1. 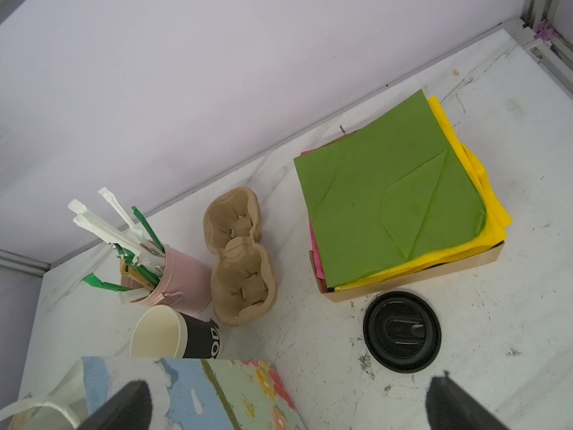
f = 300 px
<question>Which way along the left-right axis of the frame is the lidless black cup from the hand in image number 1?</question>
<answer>left</answer>
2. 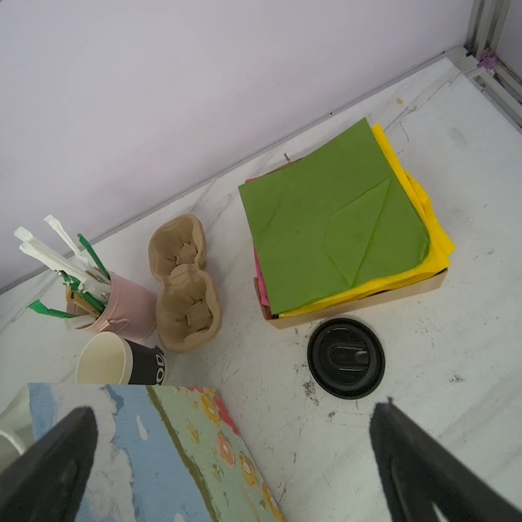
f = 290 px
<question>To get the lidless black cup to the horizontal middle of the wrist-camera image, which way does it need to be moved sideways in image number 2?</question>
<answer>right</answer>
